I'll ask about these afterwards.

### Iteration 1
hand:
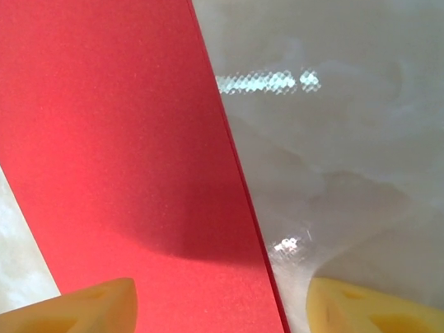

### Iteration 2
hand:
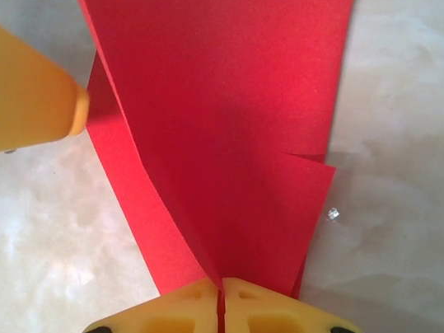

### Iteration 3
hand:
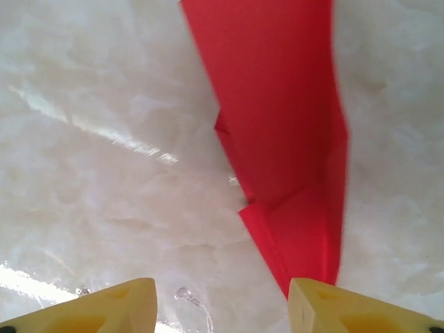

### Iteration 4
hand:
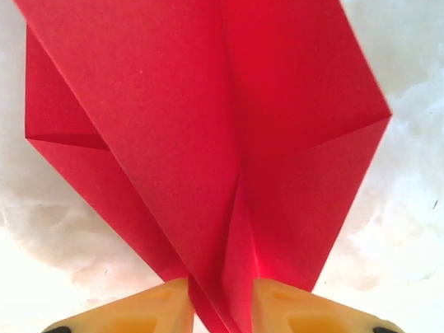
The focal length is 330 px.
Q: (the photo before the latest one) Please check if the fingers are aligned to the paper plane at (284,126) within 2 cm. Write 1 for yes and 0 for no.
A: 0
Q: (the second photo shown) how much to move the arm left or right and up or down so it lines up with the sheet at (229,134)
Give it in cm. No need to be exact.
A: 0 cm to the right and 4 cm up should do it.
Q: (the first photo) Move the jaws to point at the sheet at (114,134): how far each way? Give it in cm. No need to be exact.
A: Jog 3 cm to the left and 4 cm up.
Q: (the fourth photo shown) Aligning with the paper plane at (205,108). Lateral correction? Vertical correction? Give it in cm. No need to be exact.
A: 0 cm to the left and 5 cm up, roughly.
